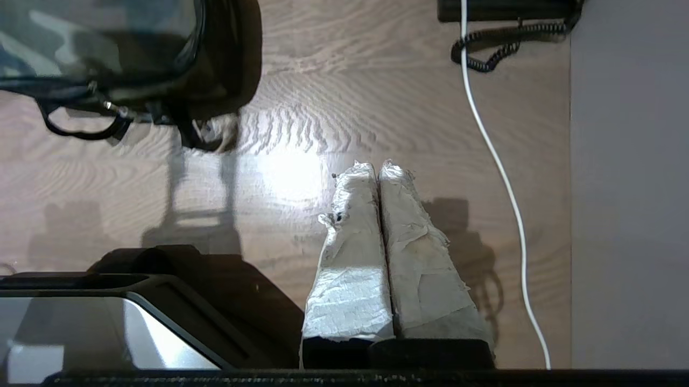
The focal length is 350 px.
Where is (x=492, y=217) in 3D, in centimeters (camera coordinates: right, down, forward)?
(24.1, 3.8, 57.3)

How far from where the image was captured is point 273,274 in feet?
1.918

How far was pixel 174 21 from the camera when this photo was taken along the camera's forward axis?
41.3 centimetres

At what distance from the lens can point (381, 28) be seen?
56.6 centimetres

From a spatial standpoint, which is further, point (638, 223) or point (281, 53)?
point (281, 53)

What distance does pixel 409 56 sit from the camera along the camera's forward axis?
566 millimetres

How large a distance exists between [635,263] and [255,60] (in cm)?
61.7

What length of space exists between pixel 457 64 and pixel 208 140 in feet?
1.403

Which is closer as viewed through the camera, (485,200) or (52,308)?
(52,308)

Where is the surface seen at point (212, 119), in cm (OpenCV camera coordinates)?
(-22.3, -12.6, 57.7)

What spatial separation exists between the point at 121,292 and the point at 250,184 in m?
0.264

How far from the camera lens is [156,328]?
0.350m

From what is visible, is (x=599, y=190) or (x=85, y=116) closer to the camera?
(x=599, y=190)

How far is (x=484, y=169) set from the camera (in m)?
0.569

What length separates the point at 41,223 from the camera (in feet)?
1.948

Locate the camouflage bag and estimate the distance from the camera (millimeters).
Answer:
(103,43), 408 millimeters

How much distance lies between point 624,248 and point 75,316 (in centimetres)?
65.7

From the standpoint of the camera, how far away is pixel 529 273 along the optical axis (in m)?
0.582
